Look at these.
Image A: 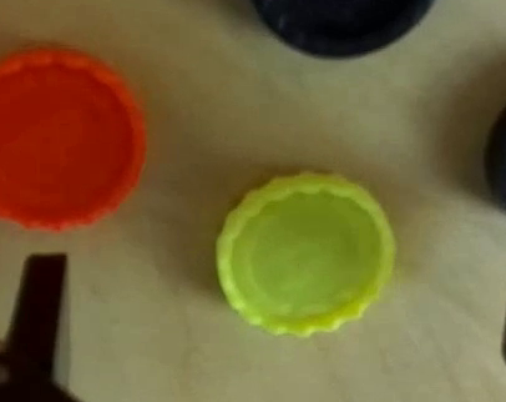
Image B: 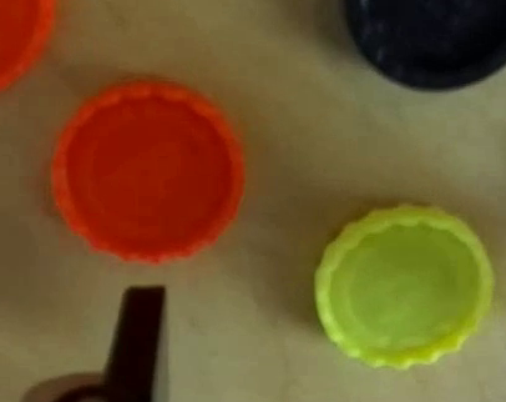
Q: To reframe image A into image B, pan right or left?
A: left
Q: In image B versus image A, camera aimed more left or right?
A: left
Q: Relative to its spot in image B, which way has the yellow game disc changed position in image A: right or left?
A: left
